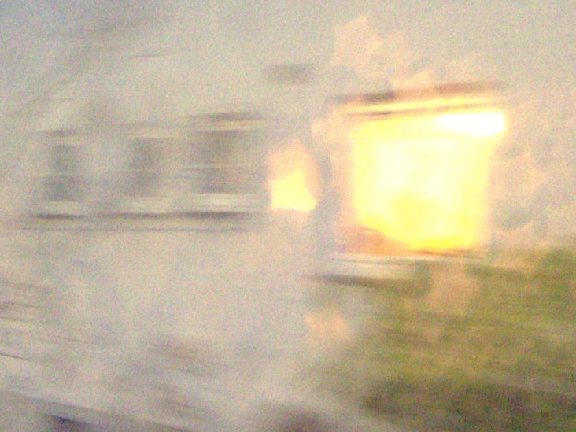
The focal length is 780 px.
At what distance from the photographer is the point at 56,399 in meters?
7.08

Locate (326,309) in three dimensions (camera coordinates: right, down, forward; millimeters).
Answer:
(284, 673, 5769)

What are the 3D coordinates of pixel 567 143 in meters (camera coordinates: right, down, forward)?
(1.74, -0.42, 5.10)

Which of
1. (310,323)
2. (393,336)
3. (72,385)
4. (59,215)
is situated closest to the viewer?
(393,336)

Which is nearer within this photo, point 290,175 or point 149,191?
point 290,175

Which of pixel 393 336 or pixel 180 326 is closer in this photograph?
pixel 393 336

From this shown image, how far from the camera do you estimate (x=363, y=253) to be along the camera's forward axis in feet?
19.2

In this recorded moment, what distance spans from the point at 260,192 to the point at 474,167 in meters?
1.67

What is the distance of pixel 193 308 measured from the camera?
255 inches

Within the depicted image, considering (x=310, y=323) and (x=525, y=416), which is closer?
(x=525, y=416)

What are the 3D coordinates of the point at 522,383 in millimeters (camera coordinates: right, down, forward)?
(909, 632, 3050)

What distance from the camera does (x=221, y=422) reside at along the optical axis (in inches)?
239

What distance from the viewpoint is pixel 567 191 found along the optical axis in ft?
16.5

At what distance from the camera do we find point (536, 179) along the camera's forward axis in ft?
16.9

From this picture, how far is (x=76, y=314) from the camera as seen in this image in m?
7.15

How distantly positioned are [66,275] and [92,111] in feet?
5.00

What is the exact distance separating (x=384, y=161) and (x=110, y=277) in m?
2.70

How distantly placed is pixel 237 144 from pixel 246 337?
151 centimetres

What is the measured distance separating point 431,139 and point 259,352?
2.00m

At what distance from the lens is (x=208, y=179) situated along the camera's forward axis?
671 cm

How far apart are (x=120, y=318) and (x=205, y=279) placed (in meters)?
0.99

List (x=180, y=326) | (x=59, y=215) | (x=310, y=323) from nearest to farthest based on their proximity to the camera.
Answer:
(x=310, y=323) < (x=180, y=326) < (x=59, y=215)

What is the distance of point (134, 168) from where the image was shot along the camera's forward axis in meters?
7.19
